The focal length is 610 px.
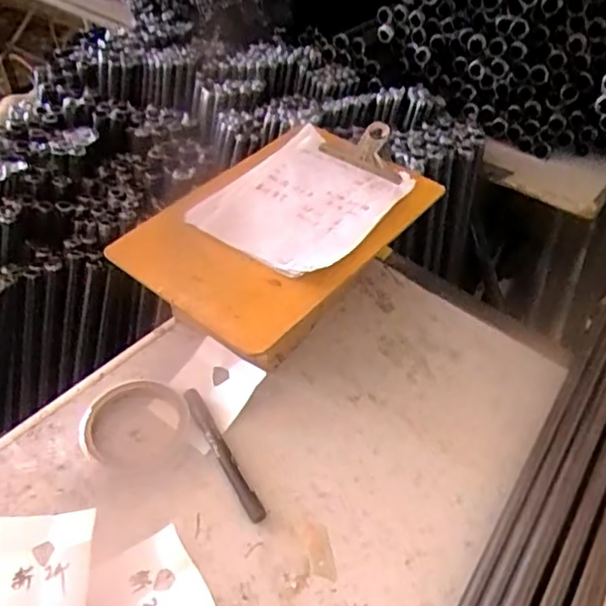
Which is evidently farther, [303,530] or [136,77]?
[136,77]

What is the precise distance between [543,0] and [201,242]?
0.521m

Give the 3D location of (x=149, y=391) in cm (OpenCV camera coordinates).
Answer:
(-14.4, 8.3, 57.1)

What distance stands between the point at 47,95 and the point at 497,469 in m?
0.904

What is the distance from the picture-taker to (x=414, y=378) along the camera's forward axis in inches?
23.50

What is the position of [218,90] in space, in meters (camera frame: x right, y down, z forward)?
(-0.131, -0.331, 0.949)

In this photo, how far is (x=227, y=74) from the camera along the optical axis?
1.003 metres

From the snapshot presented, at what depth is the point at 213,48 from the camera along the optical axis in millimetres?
1058

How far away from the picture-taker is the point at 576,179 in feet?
2.771

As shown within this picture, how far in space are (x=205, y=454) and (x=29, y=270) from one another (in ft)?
1.367

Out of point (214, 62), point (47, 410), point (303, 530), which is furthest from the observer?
point (214, 62)

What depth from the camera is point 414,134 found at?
32.56 inches

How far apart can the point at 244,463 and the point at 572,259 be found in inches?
33.10

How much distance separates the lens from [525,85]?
81.0 centimetres

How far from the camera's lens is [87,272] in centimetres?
81.7

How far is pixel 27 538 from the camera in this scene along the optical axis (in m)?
0.483

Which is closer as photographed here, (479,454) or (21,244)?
(479,454)

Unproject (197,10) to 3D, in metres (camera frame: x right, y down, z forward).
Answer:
(-0.186, -0.517, 1.078)

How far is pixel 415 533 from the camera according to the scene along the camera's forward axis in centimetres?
49.4

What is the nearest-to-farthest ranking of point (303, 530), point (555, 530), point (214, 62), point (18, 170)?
point (555, 530), point (303, 530), point (18, 170), point (214, 62)

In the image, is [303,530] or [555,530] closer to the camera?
[555,530]

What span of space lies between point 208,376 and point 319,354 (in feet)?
0.369

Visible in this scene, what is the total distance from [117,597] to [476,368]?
14.82 inches
